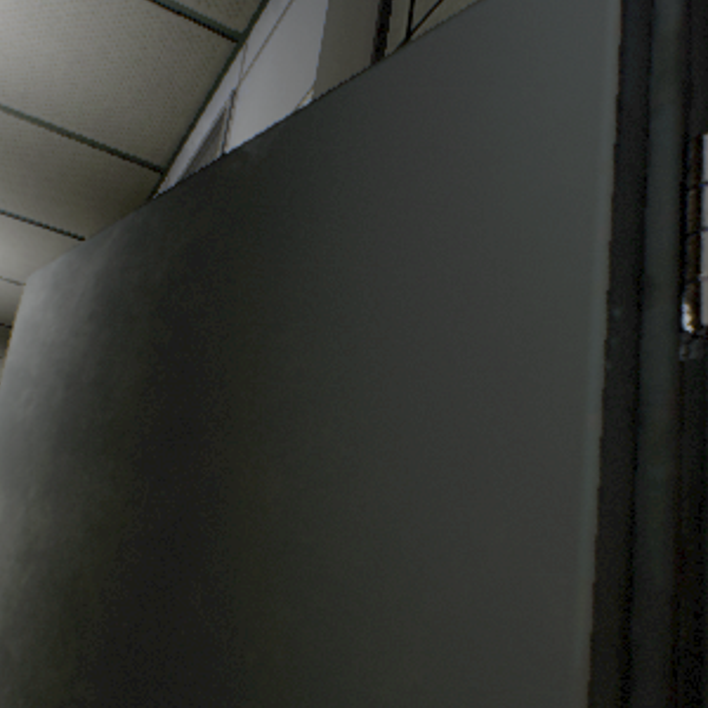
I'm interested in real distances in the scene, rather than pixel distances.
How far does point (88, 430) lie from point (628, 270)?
0.93 meters

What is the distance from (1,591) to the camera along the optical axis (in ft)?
4.28

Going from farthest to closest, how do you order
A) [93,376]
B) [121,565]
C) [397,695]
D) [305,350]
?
[93,376], [121,565], [305,350], [397,695]

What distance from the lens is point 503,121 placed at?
0.79m

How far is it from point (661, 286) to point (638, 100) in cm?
18

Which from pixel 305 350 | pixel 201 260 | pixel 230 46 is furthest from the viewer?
pixel 230 46

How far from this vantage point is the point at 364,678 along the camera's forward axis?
66 centimetres

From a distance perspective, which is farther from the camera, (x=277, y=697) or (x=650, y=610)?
(x=277, y=697)

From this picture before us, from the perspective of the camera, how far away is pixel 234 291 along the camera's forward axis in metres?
1.06

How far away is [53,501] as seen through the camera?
127 centimetres

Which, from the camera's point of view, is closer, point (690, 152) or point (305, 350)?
point (690, 152)

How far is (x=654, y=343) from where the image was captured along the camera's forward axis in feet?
2.13

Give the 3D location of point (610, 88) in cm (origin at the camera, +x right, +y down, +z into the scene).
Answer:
(23, -23, 70)

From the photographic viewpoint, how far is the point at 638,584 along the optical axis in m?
0.58

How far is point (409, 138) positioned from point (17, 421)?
1041 mm

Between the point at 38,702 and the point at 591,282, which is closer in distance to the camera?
the point at 591,282

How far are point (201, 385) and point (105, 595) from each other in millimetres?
333

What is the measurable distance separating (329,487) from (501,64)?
1.55 ft

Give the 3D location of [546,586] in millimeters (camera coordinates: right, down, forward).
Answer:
(148, 182, 571)

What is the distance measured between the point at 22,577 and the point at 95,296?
1.71 feet

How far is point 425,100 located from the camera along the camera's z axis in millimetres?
891

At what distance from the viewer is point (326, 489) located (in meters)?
0.79

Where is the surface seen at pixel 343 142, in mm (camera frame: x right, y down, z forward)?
(-15, -259, 985)
